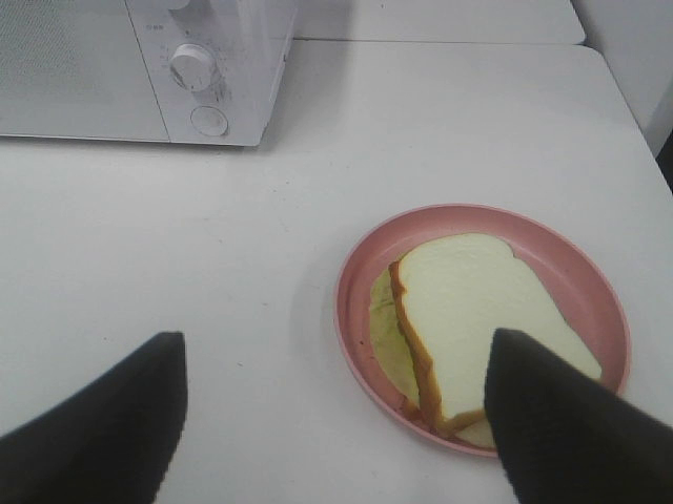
The off-center distance of the round pink plate seen at <362, 263> from the gripper centerline is 2.7 cm right.
The separation between the fingertips and the sandwich seen at <477, 320> measures 24.8 cm.
